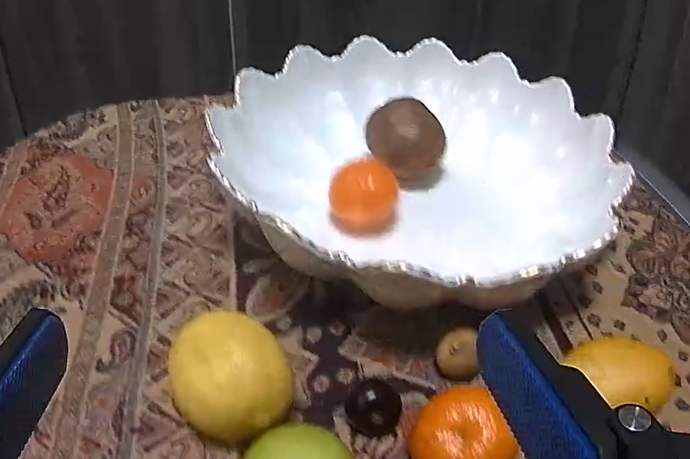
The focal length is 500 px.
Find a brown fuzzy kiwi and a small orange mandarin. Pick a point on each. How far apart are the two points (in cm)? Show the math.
Brown fuzzy kiwi: pixel (406, 127), depth ~ 33.6 cm
Small orange mandarin: pixel (364, 194), depth ~ 30.2 cm
Offset across the image ~ 5.7 cm
Depth offset = 33.6 - 30.2 = 3.4 cm
Distance = sqrt(offset across the image**2 + depth offset**2) = sqrt(5.7**2 + 3.4**2) = 6.6 cm
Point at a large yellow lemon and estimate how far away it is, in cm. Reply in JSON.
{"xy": [231, 375], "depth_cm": 18.6}
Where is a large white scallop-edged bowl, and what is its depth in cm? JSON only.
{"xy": [546, 188], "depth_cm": 32.3}
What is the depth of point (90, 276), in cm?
29.3
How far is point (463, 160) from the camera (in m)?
0.375
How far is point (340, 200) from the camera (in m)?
0.310
